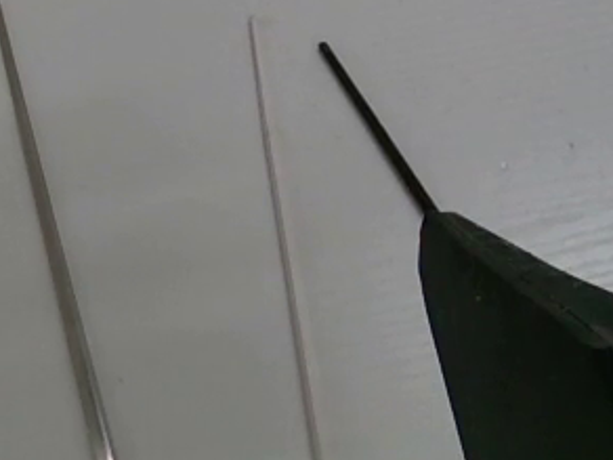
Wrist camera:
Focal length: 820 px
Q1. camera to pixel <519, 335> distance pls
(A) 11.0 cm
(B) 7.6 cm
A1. A

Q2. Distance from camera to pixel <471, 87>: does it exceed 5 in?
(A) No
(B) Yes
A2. B

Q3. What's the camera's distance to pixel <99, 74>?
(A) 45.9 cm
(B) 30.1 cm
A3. B

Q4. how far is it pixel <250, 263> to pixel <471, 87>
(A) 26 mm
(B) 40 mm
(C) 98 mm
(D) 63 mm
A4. C

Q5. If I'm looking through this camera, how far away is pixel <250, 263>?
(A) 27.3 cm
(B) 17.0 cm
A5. A

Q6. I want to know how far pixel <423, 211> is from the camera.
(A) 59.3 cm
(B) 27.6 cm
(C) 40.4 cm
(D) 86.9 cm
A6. B

